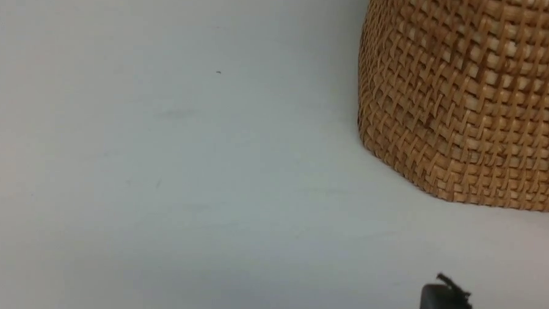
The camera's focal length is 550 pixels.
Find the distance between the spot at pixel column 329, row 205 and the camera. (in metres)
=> 0.294m
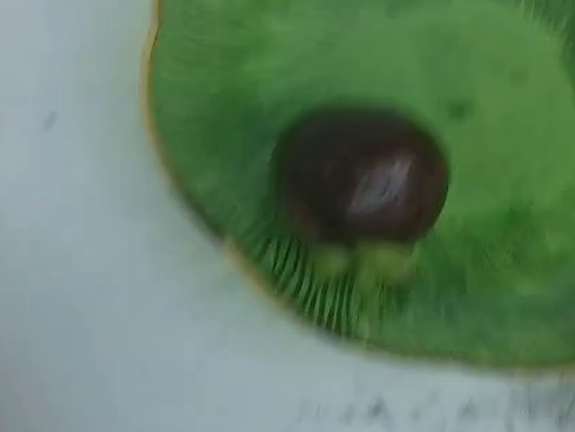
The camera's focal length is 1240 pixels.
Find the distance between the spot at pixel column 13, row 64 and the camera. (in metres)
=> 0.521m
